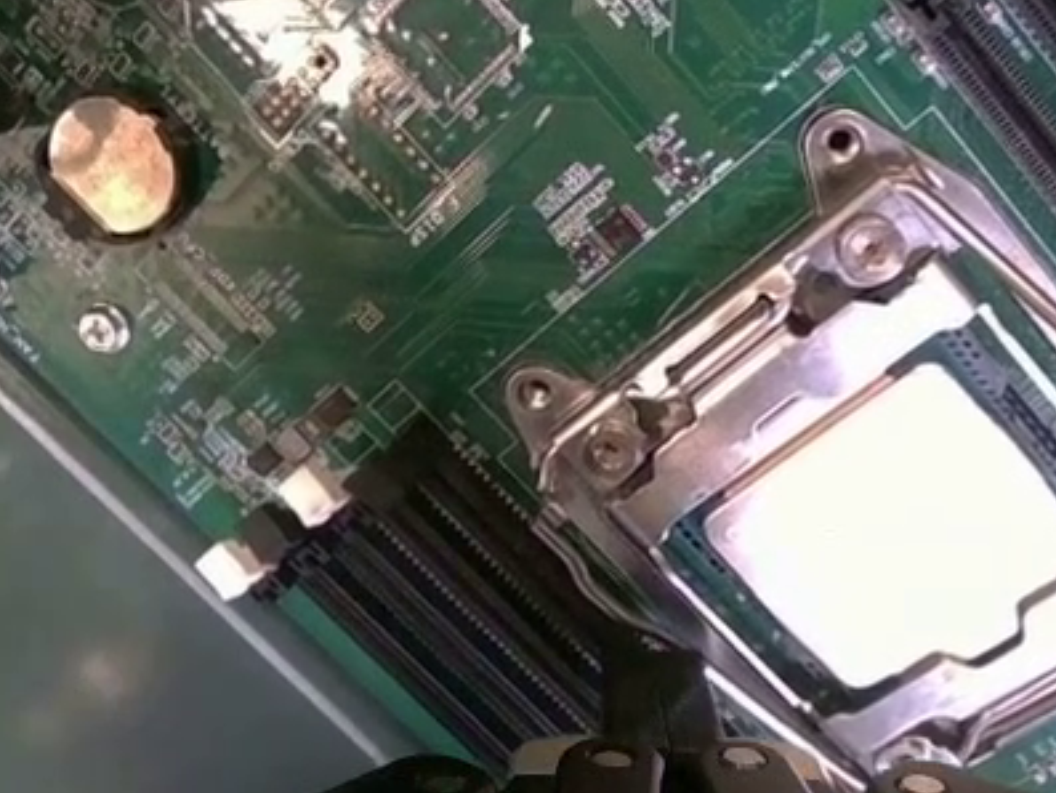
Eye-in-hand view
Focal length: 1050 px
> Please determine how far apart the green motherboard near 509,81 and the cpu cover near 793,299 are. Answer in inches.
1.9in.
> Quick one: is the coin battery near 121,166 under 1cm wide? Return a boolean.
False
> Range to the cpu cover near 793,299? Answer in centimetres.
14.1cm.
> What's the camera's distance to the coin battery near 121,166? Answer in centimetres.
14.9cm.
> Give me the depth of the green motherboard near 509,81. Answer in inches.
5.5in.
